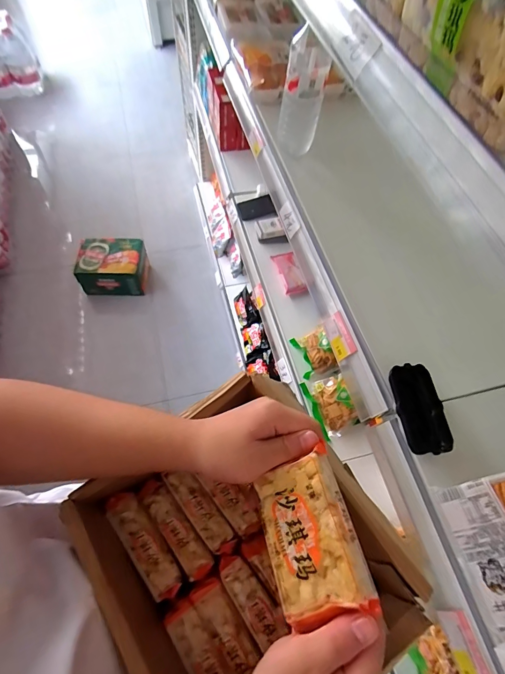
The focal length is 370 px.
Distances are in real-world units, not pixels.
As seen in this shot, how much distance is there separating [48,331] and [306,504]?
1.758 meters

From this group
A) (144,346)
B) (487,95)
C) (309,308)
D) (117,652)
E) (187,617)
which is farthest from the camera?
(144,346)

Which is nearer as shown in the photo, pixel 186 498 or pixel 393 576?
pixel 393 576

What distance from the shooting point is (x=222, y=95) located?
1140 millimetres

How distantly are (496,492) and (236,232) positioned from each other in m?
0.999

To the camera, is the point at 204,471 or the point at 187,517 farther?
the point at 187,517

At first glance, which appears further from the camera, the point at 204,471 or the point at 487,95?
the point at 204,471

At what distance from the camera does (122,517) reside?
1.355 ft

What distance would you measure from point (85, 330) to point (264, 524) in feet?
5.571

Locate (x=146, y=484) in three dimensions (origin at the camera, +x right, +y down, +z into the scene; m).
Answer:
(-0.130, 0.182, 0.451)

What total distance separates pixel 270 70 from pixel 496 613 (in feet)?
3.108

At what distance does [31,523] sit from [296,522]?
0.895 feet

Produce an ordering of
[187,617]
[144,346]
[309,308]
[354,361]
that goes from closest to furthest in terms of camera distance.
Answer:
[187,617]
[354,361]
[309,308]
[144,346]

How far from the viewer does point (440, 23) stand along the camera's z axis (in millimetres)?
255

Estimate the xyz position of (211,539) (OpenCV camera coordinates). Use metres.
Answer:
(-0.047, 0.231, 0.418)

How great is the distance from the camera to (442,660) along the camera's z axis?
0.624m

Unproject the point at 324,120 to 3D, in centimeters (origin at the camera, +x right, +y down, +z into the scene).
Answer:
(15.8, -47.5, 80.4)

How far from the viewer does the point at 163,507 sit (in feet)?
1.430

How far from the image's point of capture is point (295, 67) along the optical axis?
58.7cm

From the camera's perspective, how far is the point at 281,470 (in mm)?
323

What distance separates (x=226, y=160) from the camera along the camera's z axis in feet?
4.348

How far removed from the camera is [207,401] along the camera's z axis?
0.411m

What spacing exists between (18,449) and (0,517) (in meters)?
0.055
